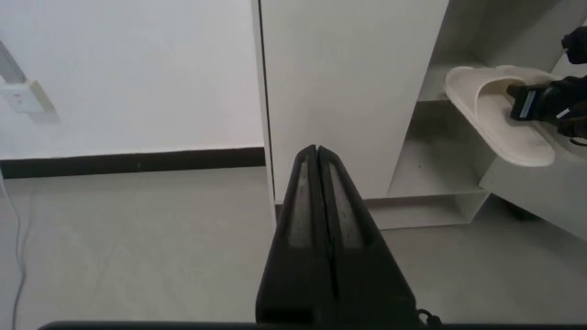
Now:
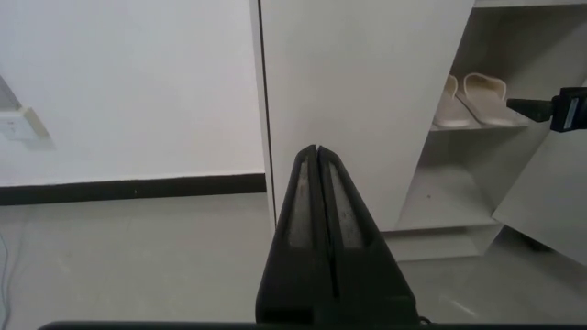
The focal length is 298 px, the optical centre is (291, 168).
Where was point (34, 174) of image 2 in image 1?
[40, 148]
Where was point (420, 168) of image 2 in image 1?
[410, 141]
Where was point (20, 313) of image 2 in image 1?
[35, 275]
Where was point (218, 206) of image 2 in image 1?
[219, 179]
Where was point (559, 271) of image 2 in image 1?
[539, 237]
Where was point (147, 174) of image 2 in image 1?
[149, 148]
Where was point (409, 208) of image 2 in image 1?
[400, 177]
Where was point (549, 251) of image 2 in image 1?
[536, 219]
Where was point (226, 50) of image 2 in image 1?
[225, 24]
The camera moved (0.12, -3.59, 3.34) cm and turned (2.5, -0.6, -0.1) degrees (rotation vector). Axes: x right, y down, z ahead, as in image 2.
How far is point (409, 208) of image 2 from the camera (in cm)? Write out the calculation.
Match in image 1: (400, 177)
Lens distortion: small
Corrected for the turn = (400, 177) rotated by (-2.5, 0.6, 0.1) degrees = (404, 190)
Disparity in y = 190 - 208 = -18 px
Pixels from centre = 190 - 168 = 22 px
Depth = (focal length · move down - pixels from centre · move ahead) / disparity = (298 · (-3.59) - 22 · 3.34) / (-18) = (-1069.82 - 73.48) / (-18) = -1143.3 / (-18) = 63.5 cm
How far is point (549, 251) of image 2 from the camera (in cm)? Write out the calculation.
Match in image 1: (536, 219)
Lens distortion: small
Corrected for the turn = (536, 219) rotated by (-2.5, 0.6, 0.1) degrees = (543, 233)
Disparity in y = 233 - 251 = -18 px
Pixels from centre = 233 - 168 = 65 px
Depth = (focal length · move down - pixels from centre · move ahead) / disparity = (298 · (-3.59) - 65 · 3.34) / (-18) = (-1069.82 - 217.1) / (-18) = -1286.92 / (-18) = 71.5 cm
